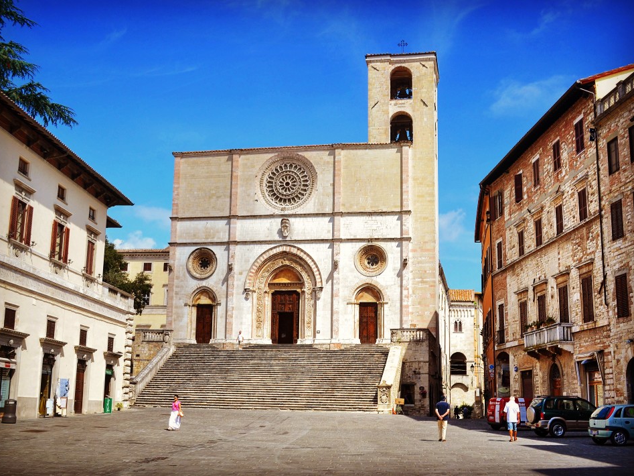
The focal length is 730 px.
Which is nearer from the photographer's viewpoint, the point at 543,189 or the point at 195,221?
the point at 543,189

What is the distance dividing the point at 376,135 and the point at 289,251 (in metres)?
9.65

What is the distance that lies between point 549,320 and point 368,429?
37.4 ft

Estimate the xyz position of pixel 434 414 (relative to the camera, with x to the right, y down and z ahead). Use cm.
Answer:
(624, 935, 3883)

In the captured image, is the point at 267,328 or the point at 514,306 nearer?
the point at 514,306

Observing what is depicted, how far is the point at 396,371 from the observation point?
35.3 meters

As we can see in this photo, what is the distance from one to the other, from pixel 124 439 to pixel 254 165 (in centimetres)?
2998

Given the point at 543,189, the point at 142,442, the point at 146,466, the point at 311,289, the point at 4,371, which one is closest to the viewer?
the point at 146,466

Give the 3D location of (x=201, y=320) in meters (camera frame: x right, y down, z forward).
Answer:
(-7.12, 5.11, 45.17)

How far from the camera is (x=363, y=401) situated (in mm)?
33141

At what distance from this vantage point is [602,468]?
45.3ft

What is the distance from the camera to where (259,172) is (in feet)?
153

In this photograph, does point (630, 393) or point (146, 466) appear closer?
point (146, 466)

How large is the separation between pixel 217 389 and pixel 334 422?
37.0 feet

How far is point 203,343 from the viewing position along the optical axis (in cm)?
4455

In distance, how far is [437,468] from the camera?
1346 centimetres

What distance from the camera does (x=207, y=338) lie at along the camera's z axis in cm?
4486

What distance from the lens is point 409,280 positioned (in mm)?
42945

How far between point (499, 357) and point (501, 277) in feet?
13.6

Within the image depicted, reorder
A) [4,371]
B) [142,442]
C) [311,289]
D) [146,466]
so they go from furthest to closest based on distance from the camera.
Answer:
[311,289] > [4,371] > [142,442] > [146,466]

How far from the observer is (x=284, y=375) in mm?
37115

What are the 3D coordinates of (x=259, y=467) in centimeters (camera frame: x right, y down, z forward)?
(-104, 415, 1324)

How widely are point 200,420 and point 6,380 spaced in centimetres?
678
